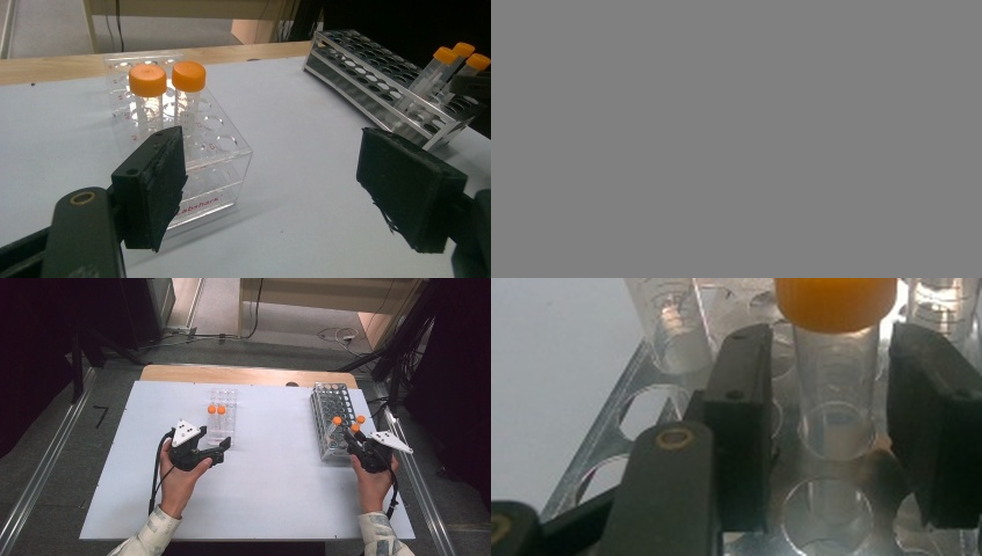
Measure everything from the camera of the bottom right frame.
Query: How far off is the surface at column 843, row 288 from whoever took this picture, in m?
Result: Approx. 0.067 meters.
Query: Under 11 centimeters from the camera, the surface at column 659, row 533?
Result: Yep.
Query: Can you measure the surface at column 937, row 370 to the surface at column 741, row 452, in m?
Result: Approx. 0.036 meters.
